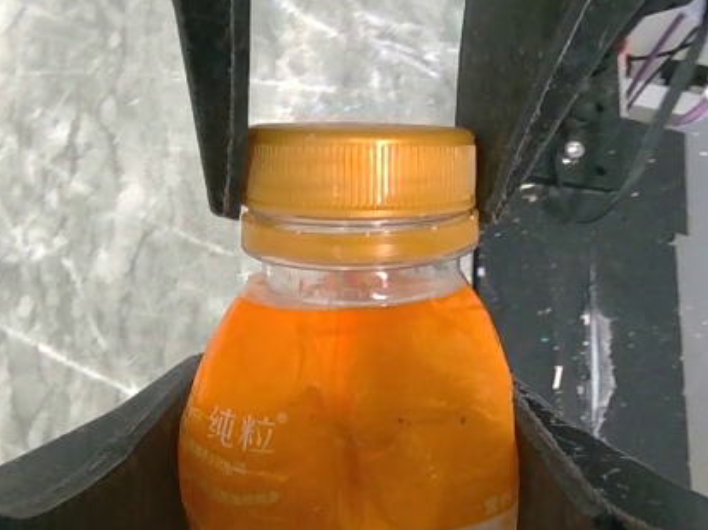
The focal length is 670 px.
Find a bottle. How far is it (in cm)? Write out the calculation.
Position in the image: (348, 450)
Edge pixels: (183, 416), (512, 416)
Size in pixels = 512 − 183 = 329 px
True size ≈ 5.2 cm
Distance from the camera = focal length × true size ÷ size in pixels = 670 × 5.2 ÷ 329 = 10.6 cm
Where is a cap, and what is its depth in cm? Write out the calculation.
Position in the image: (397, 185)
Edge pixels: (247, 194), (474, 194)
Size in pixels = 474 − 247 = 227 px
True size ≈ 3.5 cm
Distance from the camera = focal length × true size ÷ size in pixels = 670 × 3.5 ÷ 227 = 10.3 cm
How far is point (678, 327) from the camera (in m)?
0.357
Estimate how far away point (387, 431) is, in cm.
9.6
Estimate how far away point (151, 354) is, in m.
0.299
